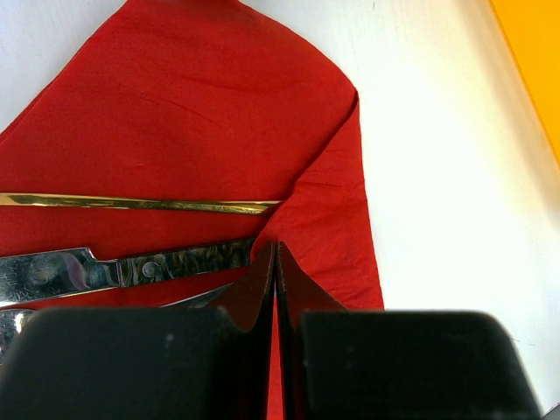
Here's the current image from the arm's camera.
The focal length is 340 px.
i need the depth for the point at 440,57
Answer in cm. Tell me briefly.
In camera coordinates, the point at 440,57 has a depth of 20.0 cm.
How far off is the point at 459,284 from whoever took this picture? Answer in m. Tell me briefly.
The distance between the lens and the point at 459,284 is 0.212 m.
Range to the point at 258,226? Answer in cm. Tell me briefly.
The point at 258,226 appears at a camera distance of 15.7 cm.
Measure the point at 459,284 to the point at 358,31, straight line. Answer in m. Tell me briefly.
The distance of the point at 459,284 from the point at 358,31 is about 0.160 m.
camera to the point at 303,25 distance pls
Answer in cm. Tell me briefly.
The z-distance from the camera to the point at 303,25 is 16.6 cm.
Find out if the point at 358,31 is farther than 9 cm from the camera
Yes
